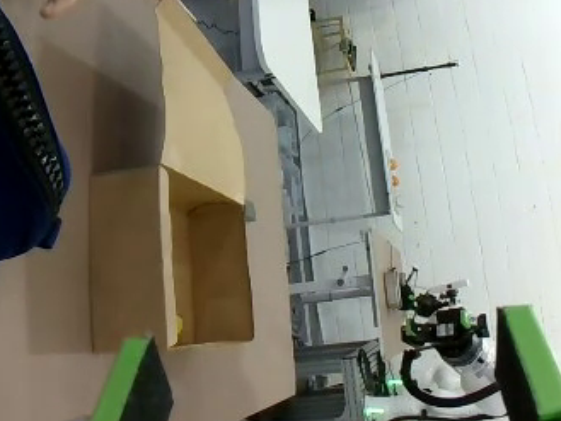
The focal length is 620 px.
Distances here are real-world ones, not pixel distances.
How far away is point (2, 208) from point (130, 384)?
1.019 feet

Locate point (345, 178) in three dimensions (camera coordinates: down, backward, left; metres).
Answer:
(-0.230, -4.412, -0.464)

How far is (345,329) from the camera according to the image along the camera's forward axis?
4287 millimetres

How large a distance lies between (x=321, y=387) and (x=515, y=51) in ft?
9.651

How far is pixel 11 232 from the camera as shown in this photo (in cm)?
40.5

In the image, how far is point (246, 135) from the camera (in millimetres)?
1127

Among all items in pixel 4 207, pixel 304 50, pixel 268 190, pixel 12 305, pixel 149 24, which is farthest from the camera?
pixel 304 50

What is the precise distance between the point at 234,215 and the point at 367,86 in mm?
3137

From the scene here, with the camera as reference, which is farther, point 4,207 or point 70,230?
point 70,230

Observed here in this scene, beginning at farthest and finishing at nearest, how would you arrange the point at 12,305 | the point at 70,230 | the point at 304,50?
1. the point at 304,50
2. the point at 70,230
3. the point at 12,305

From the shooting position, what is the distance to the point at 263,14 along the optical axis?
1.352 meters

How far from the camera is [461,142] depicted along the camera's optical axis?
14.467 feet

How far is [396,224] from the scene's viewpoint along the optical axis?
385.2cm

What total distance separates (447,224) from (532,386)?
440.6 cm

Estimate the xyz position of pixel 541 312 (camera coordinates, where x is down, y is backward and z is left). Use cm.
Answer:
(75.2, -407.4, -183.2)

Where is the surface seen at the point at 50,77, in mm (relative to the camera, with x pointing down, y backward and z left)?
(-125, -561, 224)

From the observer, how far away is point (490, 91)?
4.395 meters

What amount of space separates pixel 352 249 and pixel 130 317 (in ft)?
11.881

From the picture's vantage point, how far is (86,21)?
63.3 centimetres

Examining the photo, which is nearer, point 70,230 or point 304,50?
point 70,230

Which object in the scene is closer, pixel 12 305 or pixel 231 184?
pixel 12 305

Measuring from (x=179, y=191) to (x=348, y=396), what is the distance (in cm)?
212.5

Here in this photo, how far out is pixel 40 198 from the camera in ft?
1.299
